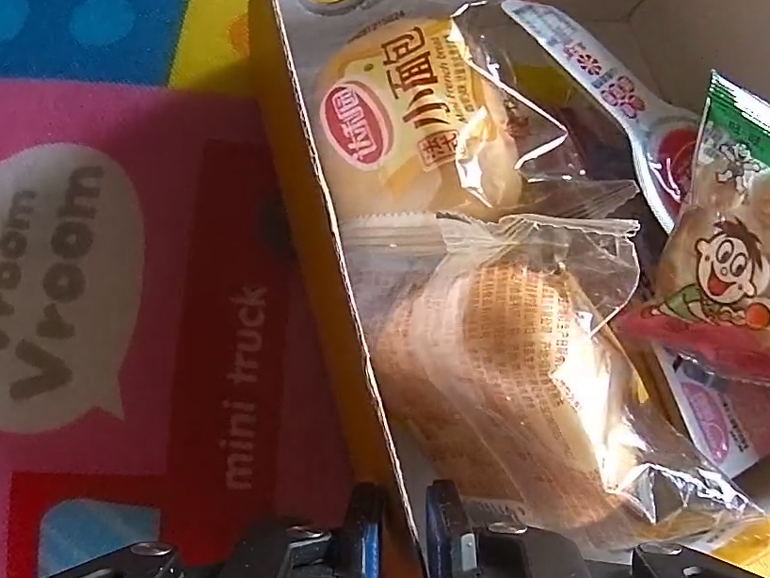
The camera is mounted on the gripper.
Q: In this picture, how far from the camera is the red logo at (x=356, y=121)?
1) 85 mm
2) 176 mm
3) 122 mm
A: 2
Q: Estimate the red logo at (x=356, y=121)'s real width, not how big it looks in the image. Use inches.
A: 0.6 in.
